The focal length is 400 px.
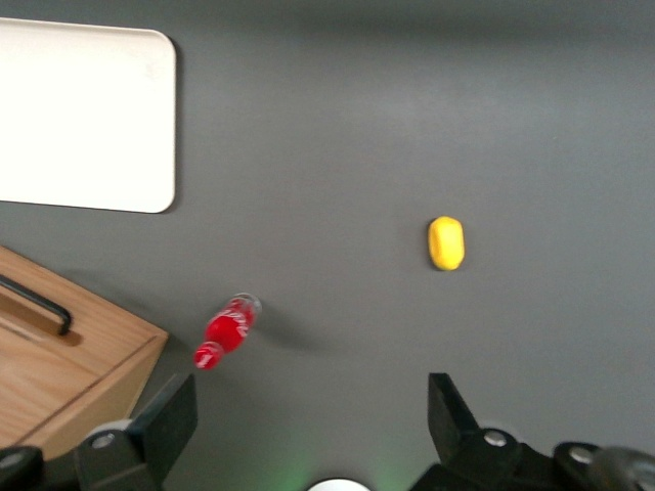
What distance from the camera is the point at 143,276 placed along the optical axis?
0.642 meters

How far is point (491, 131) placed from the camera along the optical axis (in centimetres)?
58.9

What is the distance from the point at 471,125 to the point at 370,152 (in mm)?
155

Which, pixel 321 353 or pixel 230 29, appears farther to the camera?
pixel 321 353

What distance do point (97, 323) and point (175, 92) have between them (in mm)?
365

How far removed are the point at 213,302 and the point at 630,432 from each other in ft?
2.450

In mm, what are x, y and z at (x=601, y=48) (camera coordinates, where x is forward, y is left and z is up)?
(566, -389, 286)

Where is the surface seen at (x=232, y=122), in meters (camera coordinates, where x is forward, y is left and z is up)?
(0.595, 0.151, 0.187)

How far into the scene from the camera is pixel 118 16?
57.1 centimetres

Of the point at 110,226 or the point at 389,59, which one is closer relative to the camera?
the point at 389,59

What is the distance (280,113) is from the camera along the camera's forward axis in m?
0.591

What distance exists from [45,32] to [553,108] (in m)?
0.760

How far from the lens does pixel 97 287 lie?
648 millimetres

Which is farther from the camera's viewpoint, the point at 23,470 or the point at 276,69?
the point at 276,69

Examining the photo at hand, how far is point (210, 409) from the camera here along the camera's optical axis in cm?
68.3

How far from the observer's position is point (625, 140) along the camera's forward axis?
0.588 m

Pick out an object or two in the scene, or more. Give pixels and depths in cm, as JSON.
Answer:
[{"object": "coke bottle", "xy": [227, 330], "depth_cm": 52.3}]

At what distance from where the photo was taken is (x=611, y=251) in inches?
24.33
